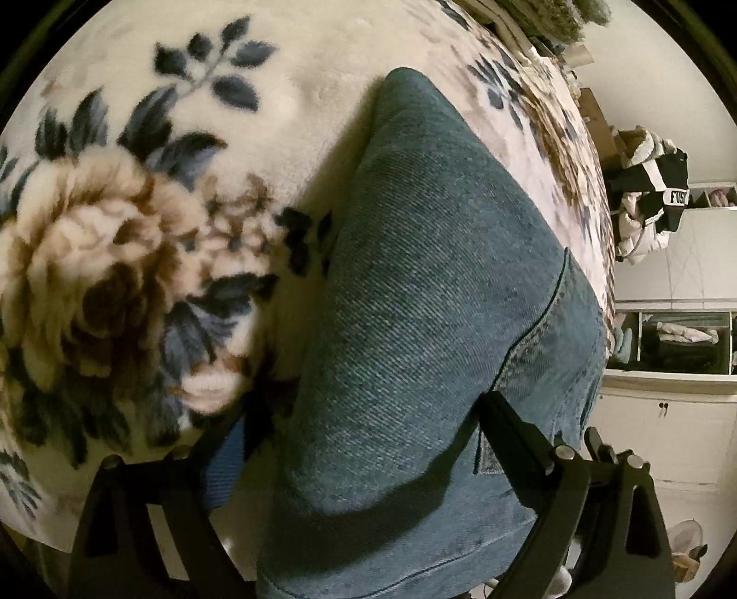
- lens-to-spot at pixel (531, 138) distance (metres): 0.165
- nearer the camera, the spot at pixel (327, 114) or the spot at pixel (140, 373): spot at pixel (140, 373)
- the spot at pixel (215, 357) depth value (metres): 0.080
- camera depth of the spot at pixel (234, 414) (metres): 0.082
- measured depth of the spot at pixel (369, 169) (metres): 0.087
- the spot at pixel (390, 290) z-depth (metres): 0.080
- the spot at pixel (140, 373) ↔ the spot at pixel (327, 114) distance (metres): 0.111
